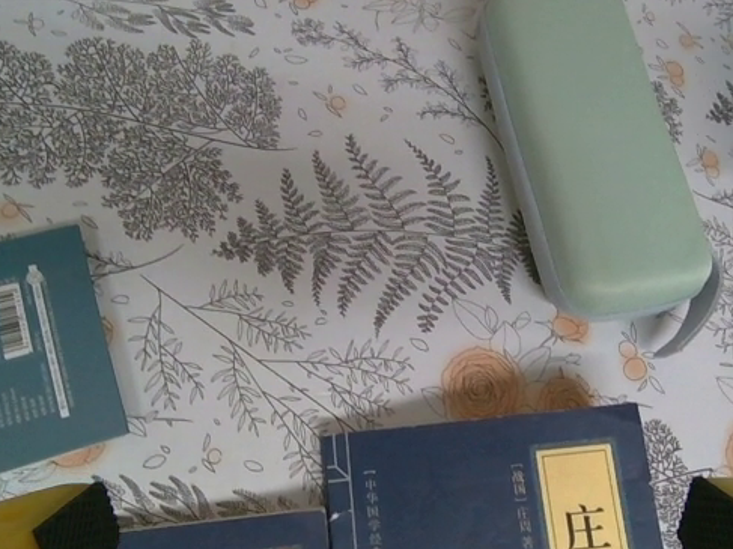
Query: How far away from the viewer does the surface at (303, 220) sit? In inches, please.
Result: approx. 11.0 inches
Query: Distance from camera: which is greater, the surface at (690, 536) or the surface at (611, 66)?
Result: the surface at (611, 66)
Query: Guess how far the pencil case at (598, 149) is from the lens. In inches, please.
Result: approx. 10.3 inches
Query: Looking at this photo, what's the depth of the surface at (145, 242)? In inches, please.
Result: approx. 10.5 inches
